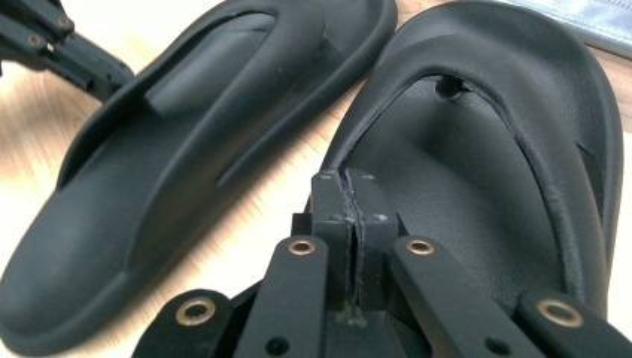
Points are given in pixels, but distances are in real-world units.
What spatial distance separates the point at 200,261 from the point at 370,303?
0.395ft

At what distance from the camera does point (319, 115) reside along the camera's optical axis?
7.49 inches

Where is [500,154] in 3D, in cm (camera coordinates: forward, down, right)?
(13.8, -1.0, 7.9)

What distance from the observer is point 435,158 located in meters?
0.155

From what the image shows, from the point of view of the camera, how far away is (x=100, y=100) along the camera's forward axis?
0.196 m

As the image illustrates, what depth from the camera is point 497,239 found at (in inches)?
4.77

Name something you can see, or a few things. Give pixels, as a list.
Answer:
- thin strap [395, 96]

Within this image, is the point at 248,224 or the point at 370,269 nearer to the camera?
the point at 370,269

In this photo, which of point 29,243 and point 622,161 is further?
point 29,243

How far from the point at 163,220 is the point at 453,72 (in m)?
0.145

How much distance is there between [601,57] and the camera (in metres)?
0.167

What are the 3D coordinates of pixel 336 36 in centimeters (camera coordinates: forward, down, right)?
(19.3, -8.5, 1.2)

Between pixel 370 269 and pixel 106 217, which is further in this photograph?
pixel 106 217

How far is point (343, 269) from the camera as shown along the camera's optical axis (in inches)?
3.12

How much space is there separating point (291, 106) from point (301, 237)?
0.388ft

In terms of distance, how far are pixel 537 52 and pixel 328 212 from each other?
0.460 feet

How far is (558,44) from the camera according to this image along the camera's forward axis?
148mm

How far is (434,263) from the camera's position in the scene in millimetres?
66
